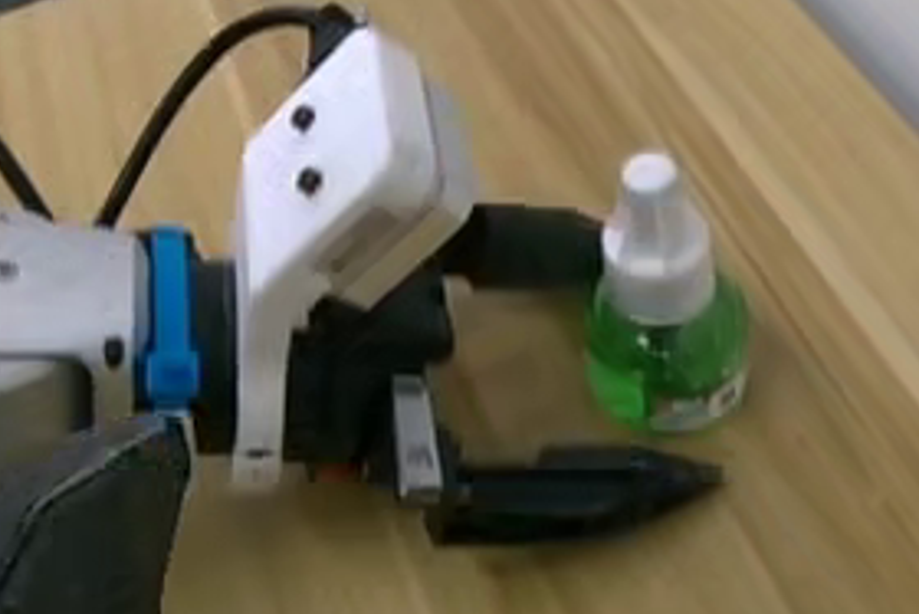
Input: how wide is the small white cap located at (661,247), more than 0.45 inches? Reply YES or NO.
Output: YES
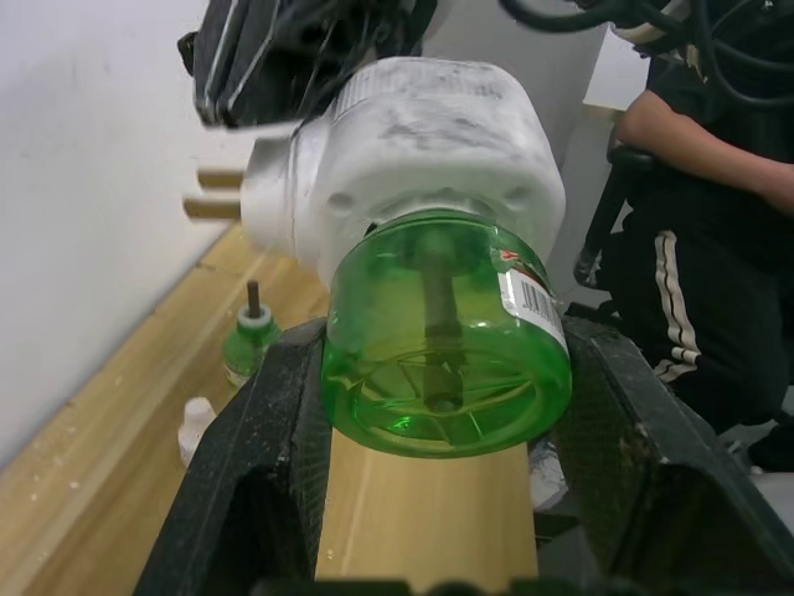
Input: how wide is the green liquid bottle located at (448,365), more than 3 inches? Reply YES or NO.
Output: NO
